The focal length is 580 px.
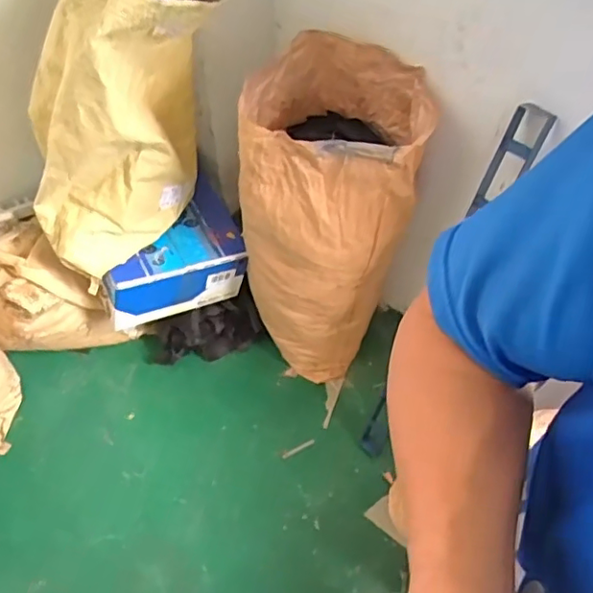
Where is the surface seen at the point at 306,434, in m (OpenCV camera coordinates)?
(0.026, 0.352, 1.487)

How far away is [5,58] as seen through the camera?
133.0cm

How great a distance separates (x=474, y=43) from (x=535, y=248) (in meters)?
0.915

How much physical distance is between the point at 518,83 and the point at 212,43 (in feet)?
2.196

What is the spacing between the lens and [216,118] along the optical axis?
56.55 inches

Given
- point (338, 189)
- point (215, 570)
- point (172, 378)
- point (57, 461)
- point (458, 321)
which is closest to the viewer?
point (458, 321)

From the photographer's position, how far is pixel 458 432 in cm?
31.7

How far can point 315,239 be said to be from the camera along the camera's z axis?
45.80 inches

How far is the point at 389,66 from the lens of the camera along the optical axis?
1135 millimetres

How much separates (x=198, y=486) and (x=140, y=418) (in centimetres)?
22.4

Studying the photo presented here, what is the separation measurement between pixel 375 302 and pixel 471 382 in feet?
3.599

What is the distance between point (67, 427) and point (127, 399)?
15.2cm

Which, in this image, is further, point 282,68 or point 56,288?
point 56,288

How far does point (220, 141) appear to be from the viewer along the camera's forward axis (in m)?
1.490

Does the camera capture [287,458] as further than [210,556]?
Yes

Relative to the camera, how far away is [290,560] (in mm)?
1303

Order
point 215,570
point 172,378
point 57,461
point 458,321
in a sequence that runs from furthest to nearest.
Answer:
1. point 172,378
2. point 57,461
3. point 215,570
4. point 458,321

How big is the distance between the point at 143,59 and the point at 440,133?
0.579m

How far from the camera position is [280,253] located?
1272mm

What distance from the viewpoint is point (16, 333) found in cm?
137.2

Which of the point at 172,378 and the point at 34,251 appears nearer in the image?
the point at 34,251

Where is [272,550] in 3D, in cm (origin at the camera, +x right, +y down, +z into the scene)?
(-5.6, 57.6, 132.1)

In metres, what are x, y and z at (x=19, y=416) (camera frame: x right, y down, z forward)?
(-0.689, 0.300, 1.448)
